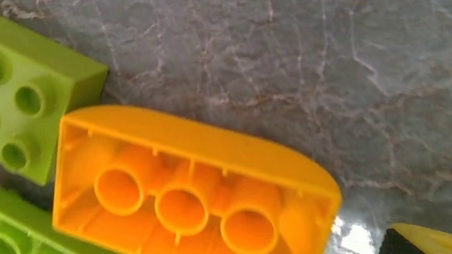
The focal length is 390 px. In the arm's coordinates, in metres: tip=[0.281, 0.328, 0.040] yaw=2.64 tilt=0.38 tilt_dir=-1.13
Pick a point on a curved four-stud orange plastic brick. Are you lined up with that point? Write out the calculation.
Curved four-stud orange plastic brick: at (231, 210)
Where the gripper would land: (184, 241)
Gap right in the image ≈ 0.011 m
Gap up in the image ≈ 0.011 m
Image right, in the arm's axes = (cos(yaw), sin(yaw)) = (cos(2.64), sin(2.64)) = (-0.877, 0.481)
Image up, in the arm's axes = (-sin(yaw), cos(yaw)) = (-0.481, -0.877)
Move = gap right · image right + gap up · image up = 0.011 · (-0.877, 0.481) + 0.011 · (-0.481, -0.877) = (-0.015, -0.004) m
New position = tip + move = (0.281, 0.328) + (-0.015, -0.004) = (0.266, 0.324) m
Length of the move = √((-0.015)² + (-0.004)²) = 0.016 m
Lined up (within 0.02 m)? 0.016 < 0.02, so yes
